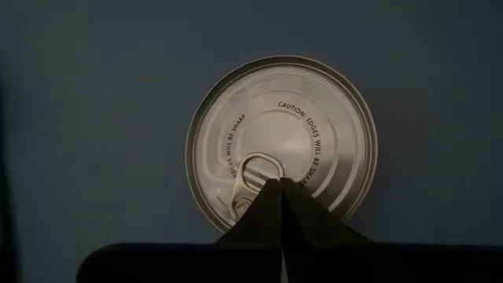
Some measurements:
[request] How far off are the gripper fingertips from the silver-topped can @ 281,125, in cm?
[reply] roughly 2.6 cm
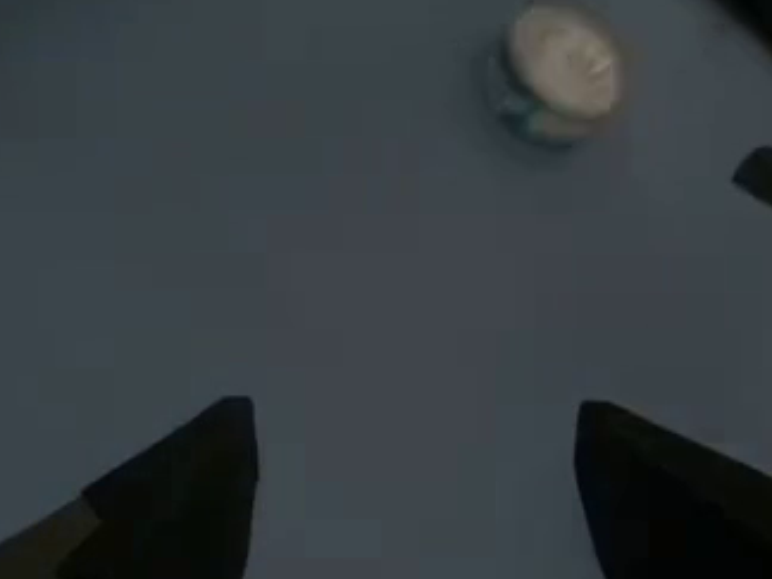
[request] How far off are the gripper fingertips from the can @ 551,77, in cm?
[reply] roughly 39.6 cm
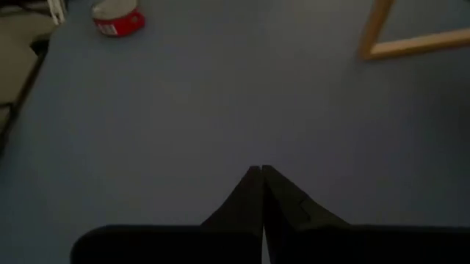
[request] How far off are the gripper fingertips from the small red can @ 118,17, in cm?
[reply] roughly 39.9 cm
